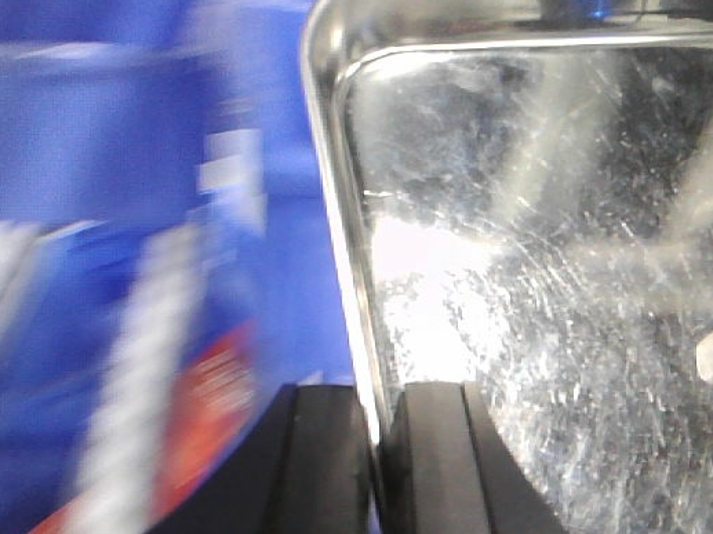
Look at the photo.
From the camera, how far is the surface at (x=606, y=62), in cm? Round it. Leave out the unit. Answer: 21
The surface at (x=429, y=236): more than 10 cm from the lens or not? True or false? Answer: True
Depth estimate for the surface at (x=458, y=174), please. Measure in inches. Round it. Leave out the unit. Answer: 6
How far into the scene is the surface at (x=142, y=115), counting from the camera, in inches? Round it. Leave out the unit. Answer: 23
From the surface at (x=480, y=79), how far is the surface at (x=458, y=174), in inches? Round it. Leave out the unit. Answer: 2
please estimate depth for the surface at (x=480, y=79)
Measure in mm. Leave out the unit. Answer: 195
